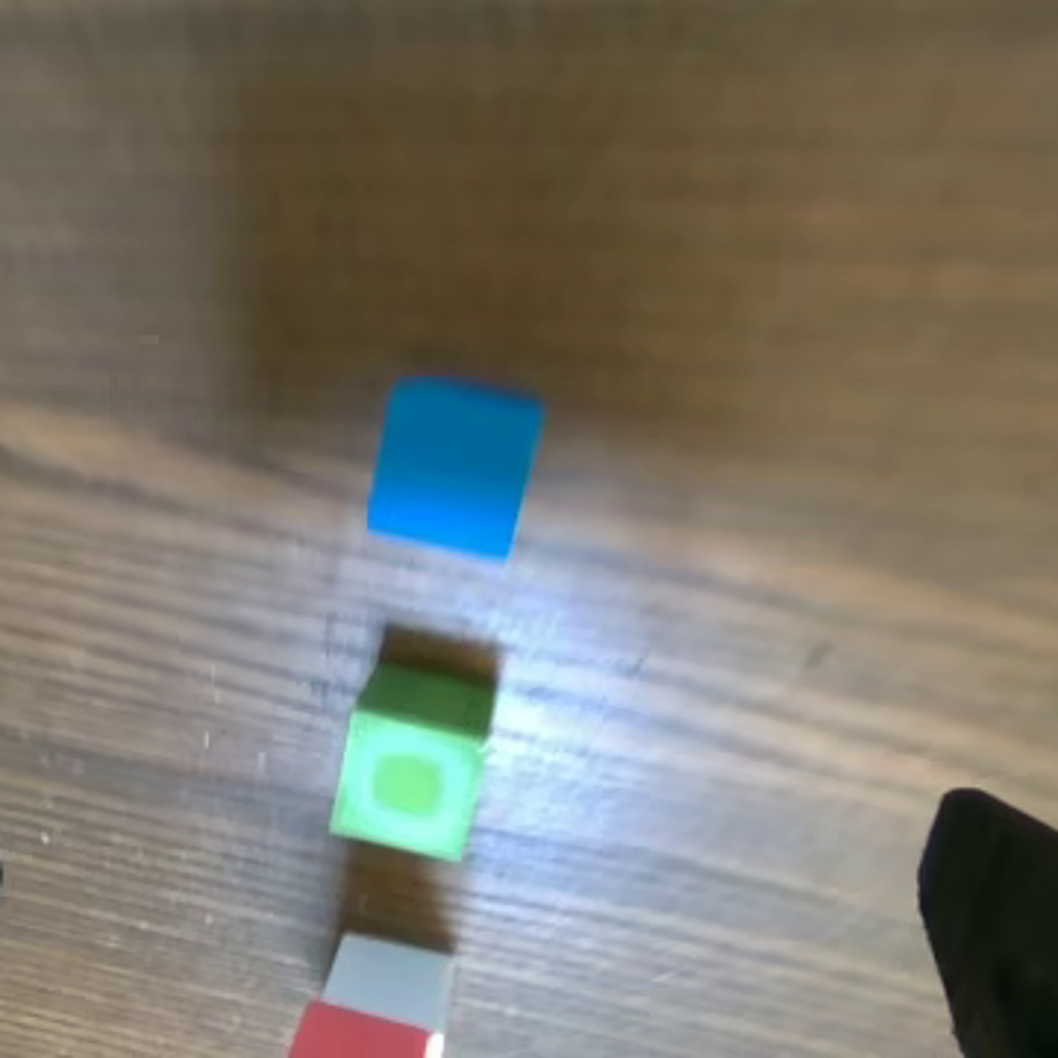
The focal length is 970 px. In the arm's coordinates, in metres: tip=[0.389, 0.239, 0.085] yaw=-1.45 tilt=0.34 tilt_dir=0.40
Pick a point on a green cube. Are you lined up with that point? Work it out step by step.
Green cube: at (424, 709)
Where the gripper would land: (510, 607)
Offset right in the image ~ -0.015 m
Offset up in the image ~ -0.016 m
Image right, in the arm's axes = (cos(yaw), sin(yaw)) = (cos(-1.45), sin(-1.45)) = (0.121, -0.993)
Image up, in the arm's axes = (-sin(yaw), cos(yaw)) = (0.993, 0.121)
Move = offset right * image right + offset up * image up = -0.015 * (0.121, -0.993) + (-0.016) * (0.993, 0.121) = (-0.018, 0.013) m
Goal = tip + move = (0.389, 0.239) + (-0.018, 0.013) = (0.371, 0.252) m
Length of the move = sqrt((-0.018)**2 + 0.013**2) = 0.022 m
Lined up (within 0.02 m)? 0.022 >= 0.02, so no
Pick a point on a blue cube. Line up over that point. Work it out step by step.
Blue cube: at (456, 424)
Where the gripper would land: (510, 607)
Offset right in the image ~ -0.010 m
Offset up in the image ~ 0.037 m
Image right, in the arm's axes = (cos(yaw), sin(yaw)) = (cos(-1.45), sin(-1.45)) = (0.121, -0.993)
Image up, in the arm's axes = (-sin(yaw), cos(yaw)) = (0.993, 0.121)
Move = offset right * image right + offset up * image up = -0.010 * (0.121, -0.993) + 0.037 * (0.993, 0.121) = (0.036, 0.014) m
Goal = tip + move = (0.389, 0.239) + (0.036, 0.014) = (0.425, 0.253) m
Length of the move = sqrt(0.036**2 + 0.014**2) = 0.039 m
Already lined up (within 0.02 m)? 0.039 >= 0.02, so no
